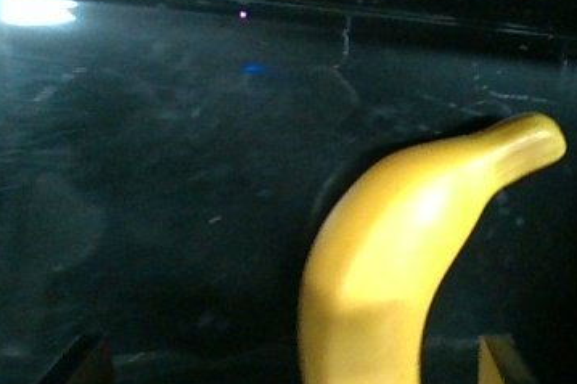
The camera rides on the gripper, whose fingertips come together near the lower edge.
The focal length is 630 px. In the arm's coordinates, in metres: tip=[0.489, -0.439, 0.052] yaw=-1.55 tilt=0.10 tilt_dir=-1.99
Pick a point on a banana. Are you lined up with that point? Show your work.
Banana: at (384, 307)
Spot straight below the gripper: (292, 321)
Offset right in the picture ≈ 0.026 m
Offset up in the picture ≈ 0.010 m
Picture right, in the arm's axes = (cos(yaw), sin(yaw)) = (cos(-1.55), sin(-1.55)) = (0.021, -1.000)
Picture up, in the arm's axes = (-sin(yaw), cos(yaw)) = (1.000, 0.021)
Move = offset right × picture right + offset up × picture up = 0.026 × (0.021, -1.000) + 0.010 × (1.000, 0.021) = (0.011, -0.026) m
Target = tip + move = (0.489, -0.439) + (0.011, -0.026) = (0.500, -0.465) m
Length of the move = √(0.011² + (-0.026)²) = 0.028 m
Lined up (within 0.02 m)? 0.028 ≥ 0.02, so no
